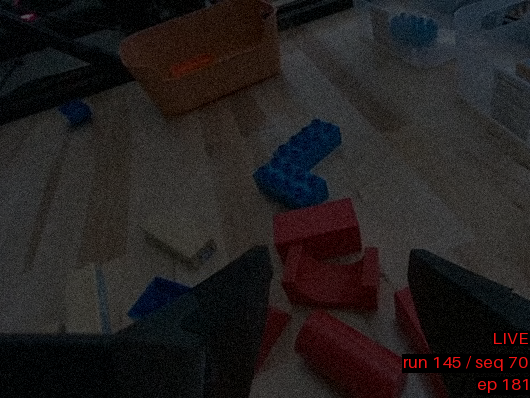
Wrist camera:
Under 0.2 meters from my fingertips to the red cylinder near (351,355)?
Yes.
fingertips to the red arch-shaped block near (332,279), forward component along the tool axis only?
Still 0.116 meters.
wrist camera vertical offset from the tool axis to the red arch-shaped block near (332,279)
Just 0.079 meters down.
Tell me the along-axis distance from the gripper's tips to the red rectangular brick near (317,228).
Around 0.135 meters forward.
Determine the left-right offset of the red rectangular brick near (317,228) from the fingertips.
From here, 0.007 meters left.
